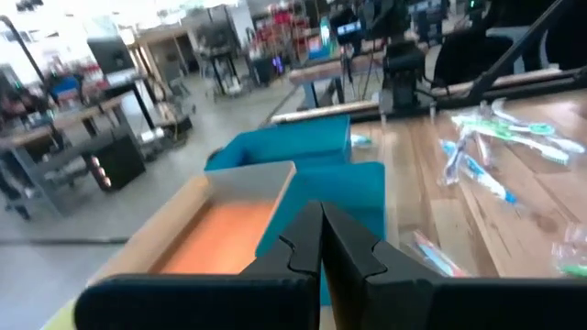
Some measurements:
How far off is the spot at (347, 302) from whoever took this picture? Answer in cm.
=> Roughly 7.3 cm.
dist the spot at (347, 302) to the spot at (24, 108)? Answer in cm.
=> Roughly 435.6 cm.
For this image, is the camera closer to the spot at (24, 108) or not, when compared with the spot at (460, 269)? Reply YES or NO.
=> NO.
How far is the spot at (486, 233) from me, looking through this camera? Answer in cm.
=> Roughly 31.9 cm.
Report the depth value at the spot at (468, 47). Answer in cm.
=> Roughly 211.5 cm.
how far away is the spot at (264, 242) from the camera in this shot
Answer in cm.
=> Roughly 31.8 cm.
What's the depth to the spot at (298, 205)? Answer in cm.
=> Roughly 42.9 cm.
